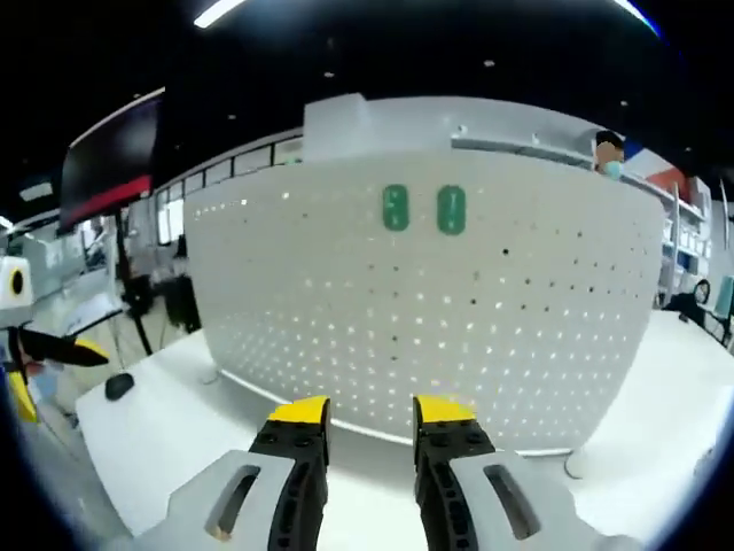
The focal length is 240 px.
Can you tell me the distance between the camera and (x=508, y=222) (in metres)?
0.186

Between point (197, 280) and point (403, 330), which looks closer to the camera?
point (403, 330)

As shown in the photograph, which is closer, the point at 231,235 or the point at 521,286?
the point at 521,286

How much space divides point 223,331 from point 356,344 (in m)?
0.272

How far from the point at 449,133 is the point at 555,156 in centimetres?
112.6

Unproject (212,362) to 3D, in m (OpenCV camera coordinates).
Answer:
(-0.371, 0.183, 0.460)

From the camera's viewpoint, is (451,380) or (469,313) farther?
(451,380)

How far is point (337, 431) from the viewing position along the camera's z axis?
0.320 metres

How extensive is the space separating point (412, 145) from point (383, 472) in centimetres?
284.5

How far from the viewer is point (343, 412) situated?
0.321 meters

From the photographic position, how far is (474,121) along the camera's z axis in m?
2.073

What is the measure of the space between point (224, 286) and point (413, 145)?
8.791 feet

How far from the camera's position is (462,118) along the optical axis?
2.111m

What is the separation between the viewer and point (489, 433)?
24.8 cm

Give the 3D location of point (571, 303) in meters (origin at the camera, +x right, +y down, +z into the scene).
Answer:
(0.197, 0.019, 0.179)

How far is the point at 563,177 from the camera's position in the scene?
0.504ft

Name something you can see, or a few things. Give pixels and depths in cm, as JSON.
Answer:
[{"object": "green hooks", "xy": [397, 209], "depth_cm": 21.8}]

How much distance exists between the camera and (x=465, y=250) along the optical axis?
0.679 feet
